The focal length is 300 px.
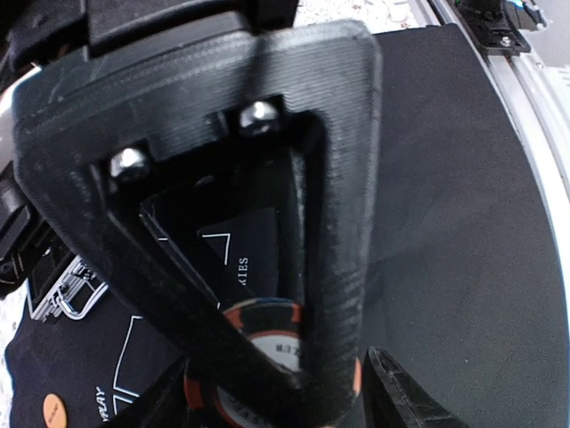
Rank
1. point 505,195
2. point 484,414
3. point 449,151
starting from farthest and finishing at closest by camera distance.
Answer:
point 449,151 > point 505,195 > point 484,414

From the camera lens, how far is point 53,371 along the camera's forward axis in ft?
0.803

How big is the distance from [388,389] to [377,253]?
144mm

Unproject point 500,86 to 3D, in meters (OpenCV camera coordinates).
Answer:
(0.212, -0.121, 0.228)

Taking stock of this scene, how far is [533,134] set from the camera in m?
0.197

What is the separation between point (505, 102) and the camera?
0.220 metres

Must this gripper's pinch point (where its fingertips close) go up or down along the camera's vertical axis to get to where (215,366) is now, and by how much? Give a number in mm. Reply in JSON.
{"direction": "up", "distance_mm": 22}

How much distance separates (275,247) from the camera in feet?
0.764

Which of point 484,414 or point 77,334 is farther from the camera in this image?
point 77,334

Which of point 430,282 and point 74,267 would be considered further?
point 74,267

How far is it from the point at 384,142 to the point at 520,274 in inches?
5.93

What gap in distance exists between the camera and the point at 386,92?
0.873ft

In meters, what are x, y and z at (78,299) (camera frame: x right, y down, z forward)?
(-0.224, 0.098, 0.273)

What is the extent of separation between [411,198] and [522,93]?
6.81 inches

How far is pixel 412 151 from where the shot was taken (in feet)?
0.752

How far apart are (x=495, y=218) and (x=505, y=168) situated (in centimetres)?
4.7

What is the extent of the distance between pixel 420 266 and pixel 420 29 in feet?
0.932

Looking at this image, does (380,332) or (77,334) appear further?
(77,334)

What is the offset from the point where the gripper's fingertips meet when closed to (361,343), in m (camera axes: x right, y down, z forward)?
(0.050, 0.035, 0.086)

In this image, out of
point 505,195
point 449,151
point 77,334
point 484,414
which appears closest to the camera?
point 484,414

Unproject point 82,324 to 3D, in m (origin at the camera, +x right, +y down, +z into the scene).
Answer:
(-0.214, 0.121, 0.260)

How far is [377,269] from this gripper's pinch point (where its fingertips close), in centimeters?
12.3

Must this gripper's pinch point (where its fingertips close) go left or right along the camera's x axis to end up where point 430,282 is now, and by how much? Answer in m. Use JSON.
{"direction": "right", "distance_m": 0.098}

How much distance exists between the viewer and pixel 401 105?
25.4 centimetres

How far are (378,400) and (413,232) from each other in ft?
0.503

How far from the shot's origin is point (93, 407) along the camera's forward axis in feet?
0.693

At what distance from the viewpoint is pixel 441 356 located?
0.158 metres
